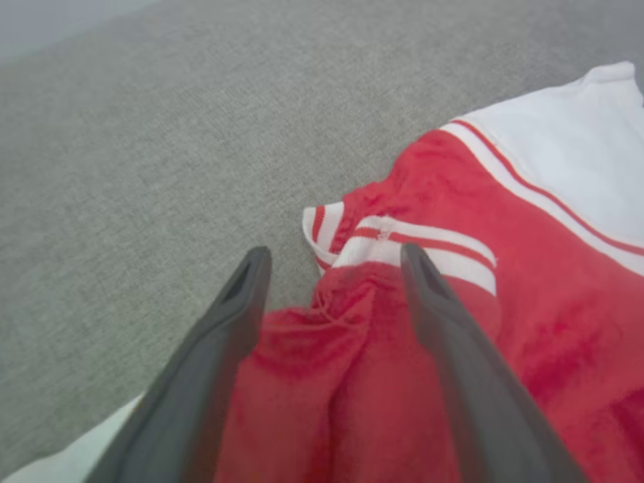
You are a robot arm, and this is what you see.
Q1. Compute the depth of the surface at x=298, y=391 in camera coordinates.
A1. 0.107 m

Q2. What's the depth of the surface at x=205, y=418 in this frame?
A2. 0.064 m

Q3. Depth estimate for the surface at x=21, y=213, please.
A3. 0.151 m

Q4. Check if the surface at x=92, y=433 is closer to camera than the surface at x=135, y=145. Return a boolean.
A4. true

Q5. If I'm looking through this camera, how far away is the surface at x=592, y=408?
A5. 0.104 m

